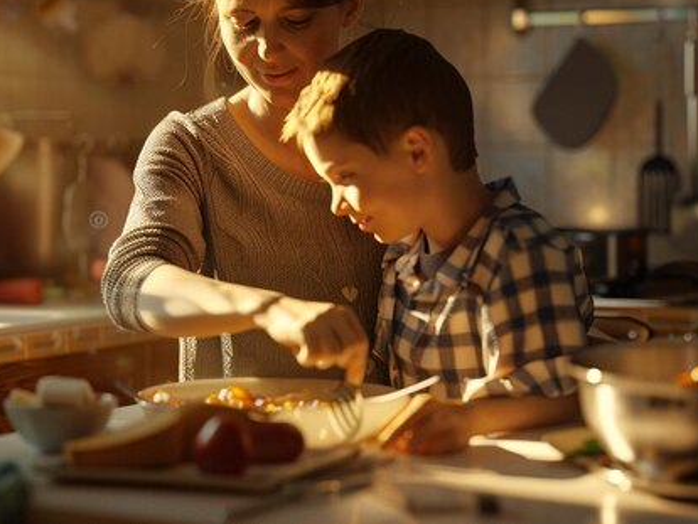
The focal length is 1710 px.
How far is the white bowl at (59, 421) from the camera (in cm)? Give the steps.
Endpoints: (4, 412), (114, 409)
Physical span ≈ 9.7 cm
Span in pixels = √((114 - 4)² + (412 - 409)²) = 110 px
Distance = focal length · physical span / span in pixels = 1710 · 9.7 / 110 = 150.8 cm
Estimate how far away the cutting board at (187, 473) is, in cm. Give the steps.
Endpoints: (51, 477), (358, 457)
Physical span ≈ 25.0 cm
Span in pixels = √((358 - 51)² + (477 - 457)²) = 308 px
Distance = focal length · physical span / span in pixels = 1710 · 25.0 / 308 = 138.8 cm
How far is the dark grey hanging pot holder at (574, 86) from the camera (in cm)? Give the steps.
Endpoints: (607, 57), (547, 137)
Physical span ≈ 23.2 cm
Span in pixels = √((607 - 547)² + (137 - 57)²) = 100 px
Distance = focal length · physical span / span in pixels = 1710 · 23.2 / 100 = 396.7 cm
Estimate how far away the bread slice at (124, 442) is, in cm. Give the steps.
Endpoints: (65, 447), (179, 437)
Physical span ≈ 9.5 cm
Span in pixels = √((179 - 65)² + (447 - 437)²) = 114 px
Distance = focal length · physical span / span in pixels = 1710 · 9.5 / 114 = 142.5 cm
